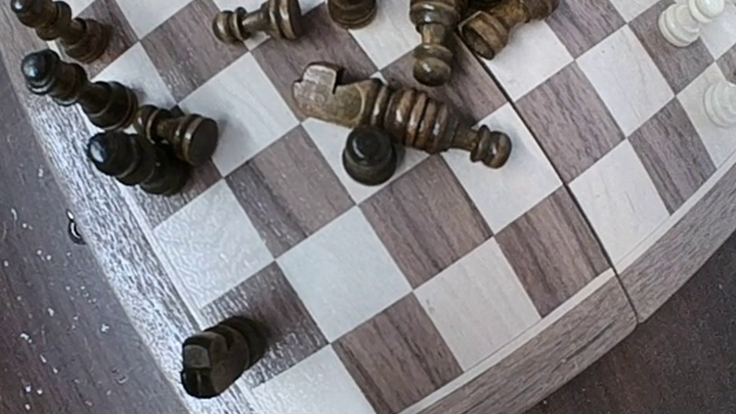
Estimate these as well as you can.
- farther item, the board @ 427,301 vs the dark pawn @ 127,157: the board
